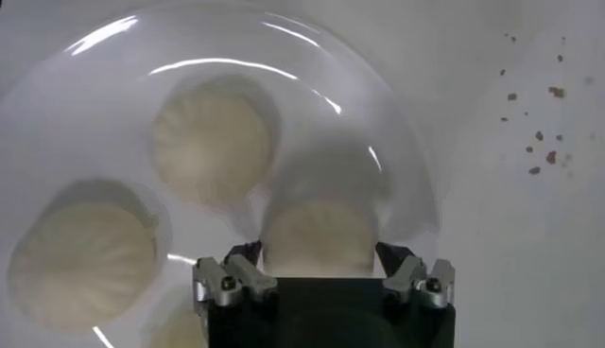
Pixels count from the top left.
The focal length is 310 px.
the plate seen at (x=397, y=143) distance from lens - 23.2 centimetres
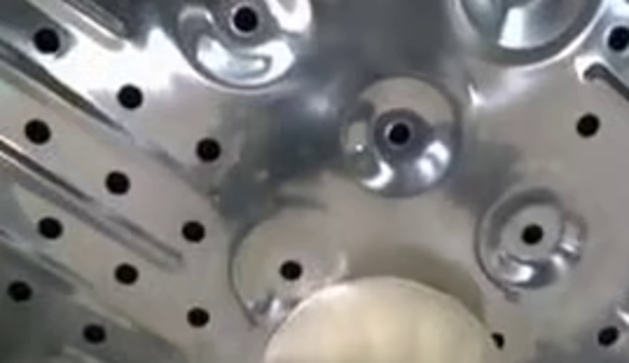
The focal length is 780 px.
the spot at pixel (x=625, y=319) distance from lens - 23.3 centimetres
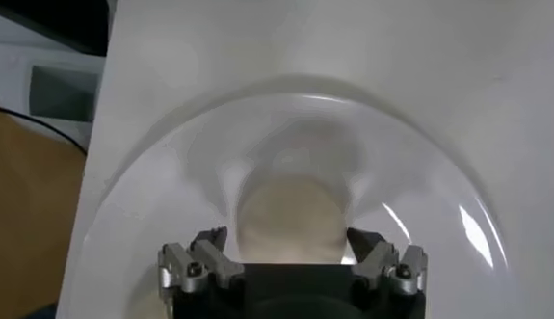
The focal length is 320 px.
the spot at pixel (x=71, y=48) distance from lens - 77.0 centimetres
